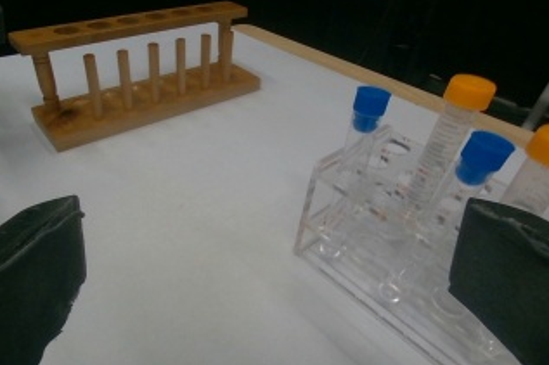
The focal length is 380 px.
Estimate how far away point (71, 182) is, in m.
0.300
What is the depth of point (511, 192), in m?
0.167
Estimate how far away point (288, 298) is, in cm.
22.5
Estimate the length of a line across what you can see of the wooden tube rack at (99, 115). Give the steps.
Real size ≈ 19.3 cm
Edges: (43, 90), (230, 57)
Size in pixels = √((230 − 43)² + (90 − 57)²) = 190 px
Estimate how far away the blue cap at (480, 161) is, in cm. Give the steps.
Real size ≈ 2.2 cm
Edges: (468, 182), (496, 135)
Size in pixels = √((496 − 468)² + (182 − 135)²) = 55 px
Depth = focal length × real size / size in pixels = 380 × 2.2 / 55 = 15.2 cm
